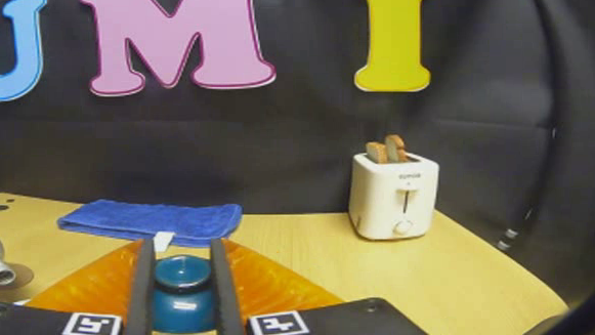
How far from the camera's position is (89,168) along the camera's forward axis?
1.826ft

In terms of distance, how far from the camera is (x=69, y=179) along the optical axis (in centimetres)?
56.5

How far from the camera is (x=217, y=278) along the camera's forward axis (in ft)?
0.35

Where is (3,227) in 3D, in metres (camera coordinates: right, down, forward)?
(-0.566, 0.168, 0.401)

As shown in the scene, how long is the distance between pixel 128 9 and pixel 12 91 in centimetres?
36.1

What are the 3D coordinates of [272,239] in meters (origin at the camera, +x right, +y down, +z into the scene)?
(-0.035, 0.138, 0.521)

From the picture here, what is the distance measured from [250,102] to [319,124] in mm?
131

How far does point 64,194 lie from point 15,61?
386 mm

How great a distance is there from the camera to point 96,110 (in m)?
0.50

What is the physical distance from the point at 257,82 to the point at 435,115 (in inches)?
14.36

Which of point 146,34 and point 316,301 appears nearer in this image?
point 316,301

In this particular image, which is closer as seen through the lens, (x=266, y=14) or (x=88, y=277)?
(x=88, y=277)

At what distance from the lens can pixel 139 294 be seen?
8.6 cm

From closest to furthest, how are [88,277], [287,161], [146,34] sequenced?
1. [88,277]
2. [146,34]
3. [287,161]

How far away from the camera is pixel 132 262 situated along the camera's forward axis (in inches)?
4.31

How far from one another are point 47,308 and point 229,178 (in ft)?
1.76

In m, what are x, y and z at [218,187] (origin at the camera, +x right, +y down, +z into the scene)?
(-0.155, 0.046, 0.600)

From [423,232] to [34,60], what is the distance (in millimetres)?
843

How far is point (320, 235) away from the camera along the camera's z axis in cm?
53.4

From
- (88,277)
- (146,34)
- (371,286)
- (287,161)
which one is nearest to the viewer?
(88,277)

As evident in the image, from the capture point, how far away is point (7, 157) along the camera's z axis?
0.51 meters

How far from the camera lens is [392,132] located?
22.34 inches
